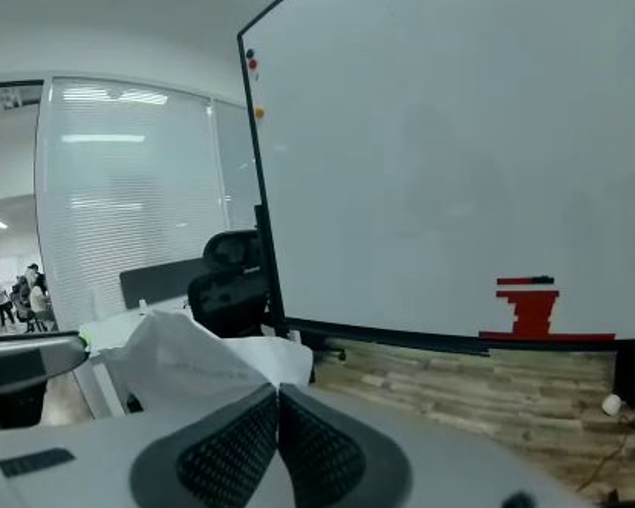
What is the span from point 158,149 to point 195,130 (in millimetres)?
395

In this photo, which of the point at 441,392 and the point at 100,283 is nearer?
the point at 100,283

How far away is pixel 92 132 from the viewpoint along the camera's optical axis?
0.985 metres

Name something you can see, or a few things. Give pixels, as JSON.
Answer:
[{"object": "creased paper", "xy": [190, 355]}, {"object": "whiteboard", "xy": [487, 158]}]

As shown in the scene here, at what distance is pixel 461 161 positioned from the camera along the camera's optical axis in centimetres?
34.5

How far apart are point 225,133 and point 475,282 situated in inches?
86.90

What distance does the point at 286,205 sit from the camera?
21.80 inches

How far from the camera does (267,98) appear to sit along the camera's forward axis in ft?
1.774

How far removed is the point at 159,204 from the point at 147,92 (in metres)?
0.925

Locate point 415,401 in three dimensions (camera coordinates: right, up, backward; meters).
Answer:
(0.629, -0.884, -1.236)

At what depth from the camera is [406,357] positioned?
1.773 meters

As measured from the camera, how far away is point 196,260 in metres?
1.525

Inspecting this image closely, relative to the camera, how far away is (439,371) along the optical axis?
4.938ft

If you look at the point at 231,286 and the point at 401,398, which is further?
the point at 401,398

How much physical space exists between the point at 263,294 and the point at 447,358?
154.6cm

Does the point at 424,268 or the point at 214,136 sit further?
the point at 214,136

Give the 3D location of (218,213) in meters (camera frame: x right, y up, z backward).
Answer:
(-0.812, 0.347, -1.781)

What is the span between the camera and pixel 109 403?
0.595 m
